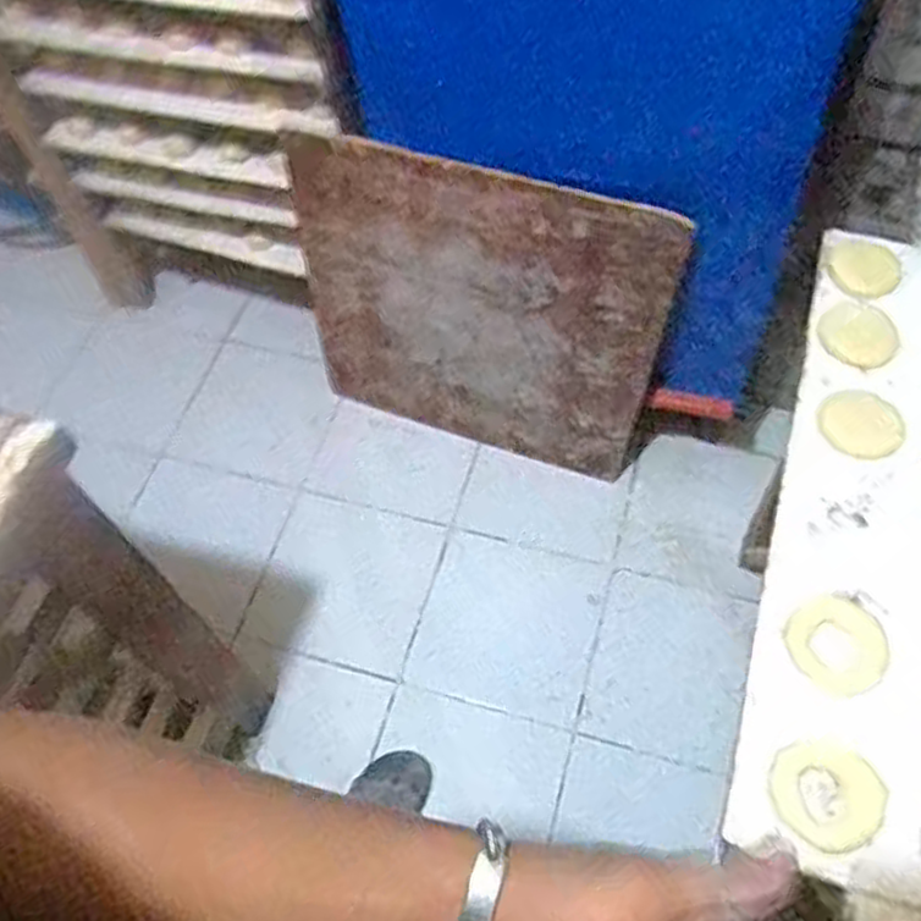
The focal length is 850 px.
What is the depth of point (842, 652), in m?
0.613
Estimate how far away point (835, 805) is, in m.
0.559
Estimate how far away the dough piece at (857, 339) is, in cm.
75.2
